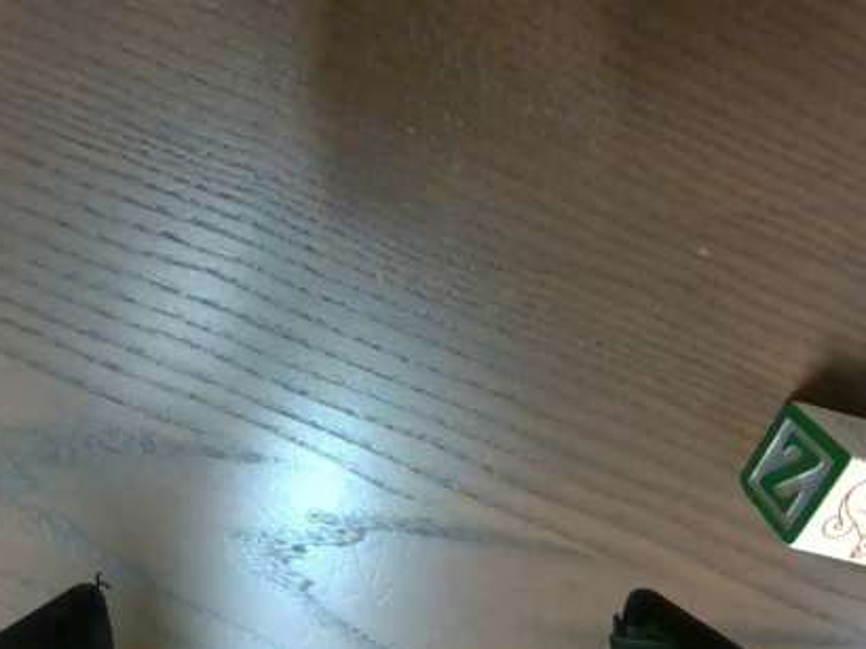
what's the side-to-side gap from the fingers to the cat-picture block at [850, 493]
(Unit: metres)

right 0.122

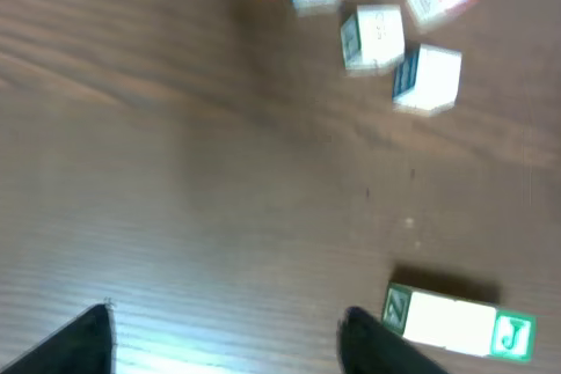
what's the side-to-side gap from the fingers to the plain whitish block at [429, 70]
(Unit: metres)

right 0.129

